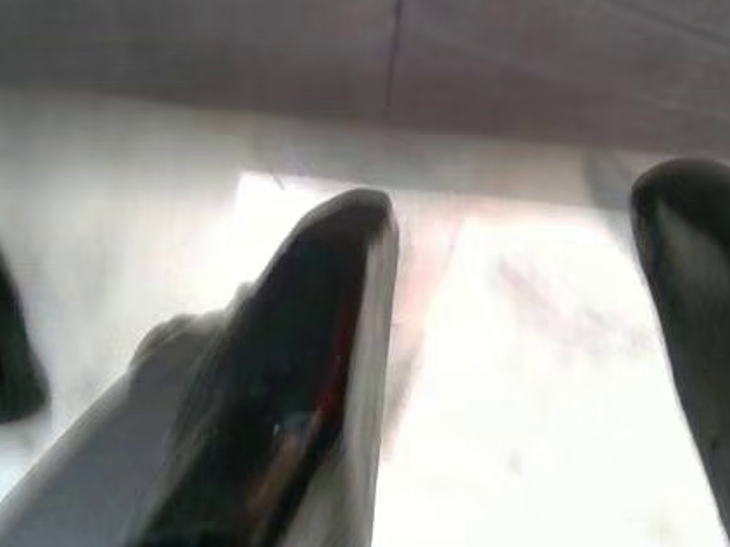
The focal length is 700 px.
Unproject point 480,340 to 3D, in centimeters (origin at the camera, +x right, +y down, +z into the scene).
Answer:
(11.0, 6.3, 66.5)

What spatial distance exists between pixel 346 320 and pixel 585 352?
0.64 metres

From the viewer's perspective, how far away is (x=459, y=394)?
2.256 ft

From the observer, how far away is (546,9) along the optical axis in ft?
1.01

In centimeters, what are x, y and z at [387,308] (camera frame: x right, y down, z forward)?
(0.3, 0.4, 8.0)

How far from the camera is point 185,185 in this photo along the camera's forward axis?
58.0 centimetres

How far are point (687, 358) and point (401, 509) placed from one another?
686 millimetres

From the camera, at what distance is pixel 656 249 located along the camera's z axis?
0.09m

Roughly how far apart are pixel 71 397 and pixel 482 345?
0.38 m

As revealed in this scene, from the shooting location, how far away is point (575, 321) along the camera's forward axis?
0.65 metres

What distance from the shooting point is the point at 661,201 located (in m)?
0.08

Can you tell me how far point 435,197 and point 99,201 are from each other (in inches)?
11.26

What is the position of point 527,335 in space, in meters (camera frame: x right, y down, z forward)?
(0.152, 0.058, 0.655)

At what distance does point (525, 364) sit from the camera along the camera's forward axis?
67.1 cm

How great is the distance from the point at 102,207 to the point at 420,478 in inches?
15.47

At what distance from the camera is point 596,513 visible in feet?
2.31

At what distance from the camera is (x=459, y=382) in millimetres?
684
